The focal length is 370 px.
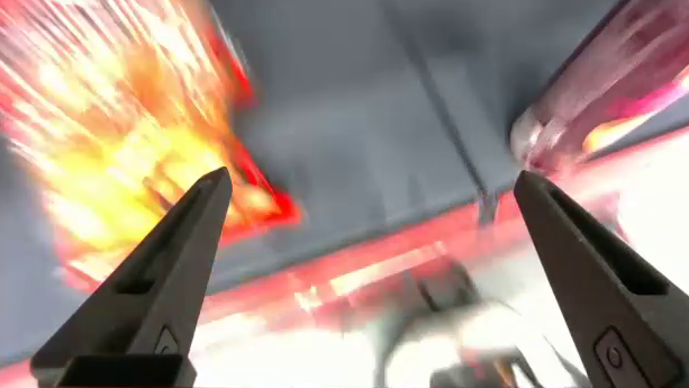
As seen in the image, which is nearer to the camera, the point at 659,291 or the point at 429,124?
the point at 659,291

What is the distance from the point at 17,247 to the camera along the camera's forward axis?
11.96 inches

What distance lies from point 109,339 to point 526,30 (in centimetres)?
42.3

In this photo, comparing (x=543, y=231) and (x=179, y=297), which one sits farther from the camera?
(x=543, y=231)

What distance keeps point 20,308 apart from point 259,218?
0.648 feet

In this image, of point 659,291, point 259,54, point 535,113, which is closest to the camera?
point 659,291

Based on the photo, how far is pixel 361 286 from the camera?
31.2 centimetres

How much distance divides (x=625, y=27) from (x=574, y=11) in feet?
0.717

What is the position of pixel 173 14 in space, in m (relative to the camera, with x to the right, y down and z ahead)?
(-0.106, -0.111, 0.230)

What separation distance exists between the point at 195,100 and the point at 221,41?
10.6 centimetres

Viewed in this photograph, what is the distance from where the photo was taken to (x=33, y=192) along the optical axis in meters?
0.318

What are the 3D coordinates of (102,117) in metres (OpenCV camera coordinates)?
(-0.158, -0.050, 0.242)

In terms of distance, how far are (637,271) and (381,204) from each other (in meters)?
0.234

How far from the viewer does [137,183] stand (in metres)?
0.251

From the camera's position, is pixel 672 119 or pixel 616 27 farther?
pixel 672 119

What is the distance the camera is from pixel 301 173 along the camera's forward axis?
12.76 inches

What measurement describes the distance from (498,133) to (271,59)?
227mm

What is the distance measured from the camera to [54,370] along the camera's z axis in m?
0.062

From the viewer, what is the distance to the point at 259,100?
1.140 feet

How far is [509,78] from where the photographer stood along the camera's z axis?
0.355 metres

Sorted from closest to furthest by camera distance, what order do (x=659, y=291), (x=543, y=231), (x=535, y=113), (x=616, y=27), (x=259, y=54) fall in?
(x=659, y=291)
(x=543, y=231)
(x=616, y=27)
(x=535, y=113)
(x=259, y=54)

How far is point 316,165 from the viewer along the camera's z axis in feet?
1.072

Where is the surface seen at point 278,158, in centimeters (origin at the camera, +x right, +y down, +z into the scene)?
(-5.9, -3.1, 32.9)
